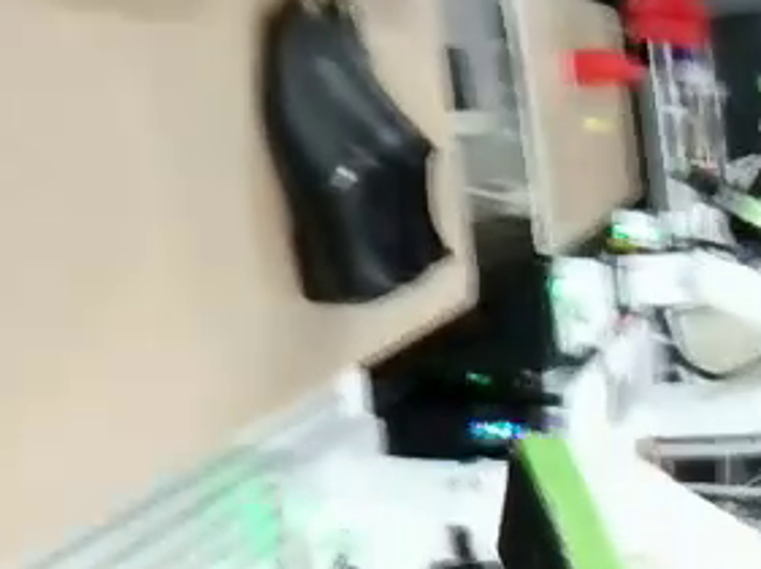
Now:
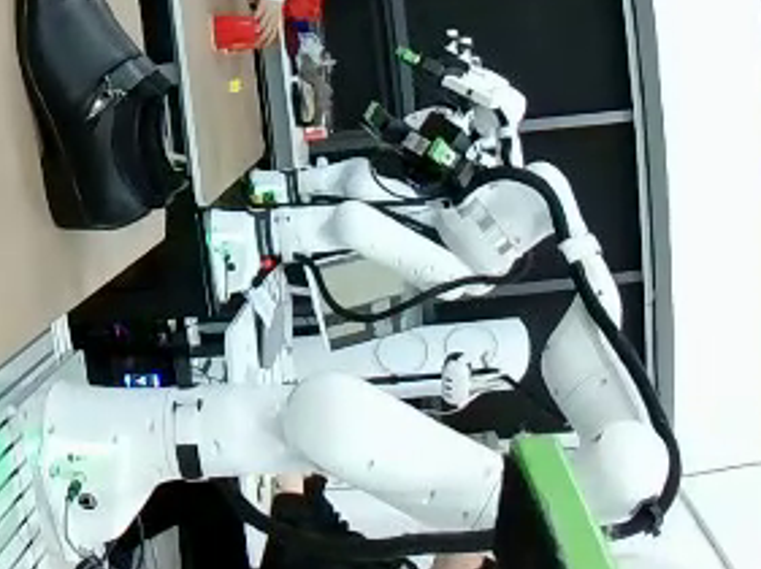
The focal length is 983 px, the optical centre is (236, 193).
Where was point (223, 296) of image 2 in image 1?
[568, 349]
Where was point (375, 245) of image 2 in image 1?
[725, 299]
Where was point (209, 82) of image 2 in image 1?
[564, 122]
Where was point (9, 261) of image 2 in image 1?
[237, 343]
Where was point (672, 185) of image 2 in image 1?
out of view
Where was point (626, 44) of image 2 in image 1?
out of view
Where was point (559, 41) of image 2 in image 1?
out of view
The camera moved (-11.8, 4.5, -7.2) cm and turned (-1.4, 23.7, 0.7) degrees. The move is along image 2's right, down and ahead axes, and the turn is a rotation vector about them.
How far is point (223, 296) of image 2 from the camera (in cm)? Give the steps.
In image 1: (568, 349)
Lens distortion: too large to triangulate
Estimated depth ~ 219.6 cm
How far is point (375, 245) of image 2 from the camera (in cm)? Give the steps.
In image 1: (725, 299)
Lens distortion: too large to triangulate
Estimated depth ~ 212.8 cm
